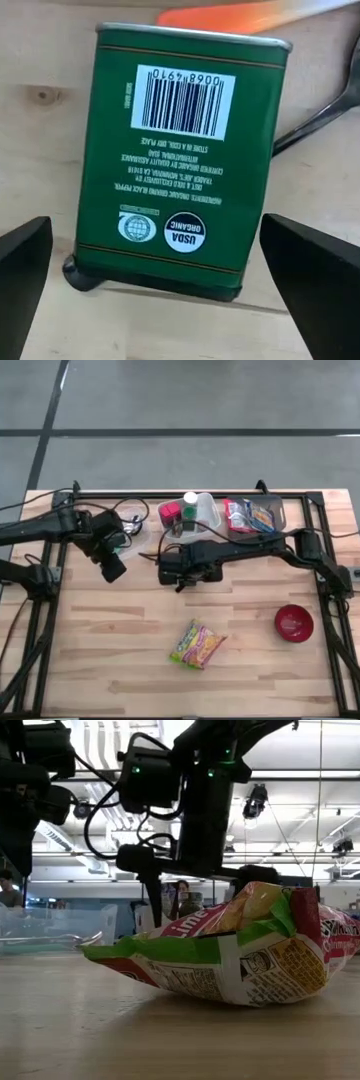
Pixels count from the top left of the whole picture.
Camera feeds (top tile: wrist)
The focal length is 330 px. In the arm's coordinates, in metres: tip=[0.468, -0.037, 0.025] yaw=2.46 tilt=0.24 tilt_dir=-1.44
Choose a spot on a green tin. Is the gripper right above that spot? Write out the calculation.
Green tin: pixel (176, 159)
Going straight down, the gripper lands at: (165, 233)
Gap right in the image ≈ 0.003 m
Gap up in the image ≈ 0.025 m
Image right, in the arm's axes = (cos(yaw), sin(yaw)) = (cos(2.46), sin(2.46)) = (-0.777, 0.630)
Image up, in the arm's axes = (-sin(yaw), cos(yaw)) = (-0.630, -0.777)
Move = gap right × image right + gap up × image up = 0.003 × (-0.777, 0.630) + 0.025 × (-0.630, -0.777) = (-0.018, -0.018) m
Target = tip + move = (0.468, -0.037) + (-0.018, -0.018) = (0.450, -0.055) m
Distance to move = √((-0.018)² + (-0.018)²) = 0.025 m
Lined up (within 0.02 m)? 0.025 ≥ 0.02, so no
